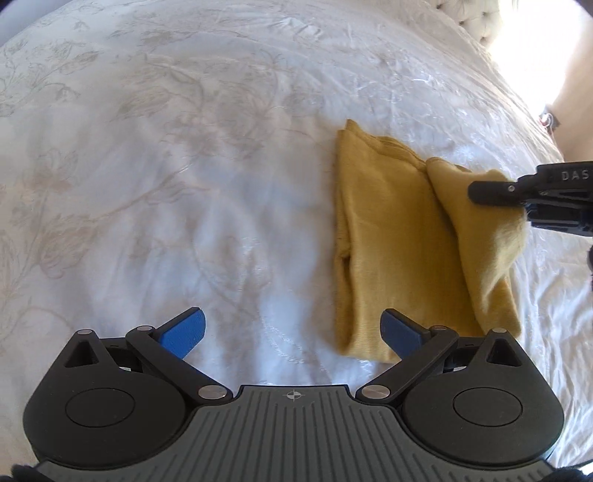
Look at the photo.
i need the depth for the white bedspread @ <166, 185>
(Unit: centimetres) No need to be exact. 20
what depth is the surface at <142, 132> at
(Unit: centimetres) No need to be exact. 21
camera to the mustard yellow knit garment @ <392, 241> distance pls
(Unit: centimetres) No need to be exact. 24
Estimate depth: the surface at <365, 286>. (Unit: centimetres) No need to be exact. 21
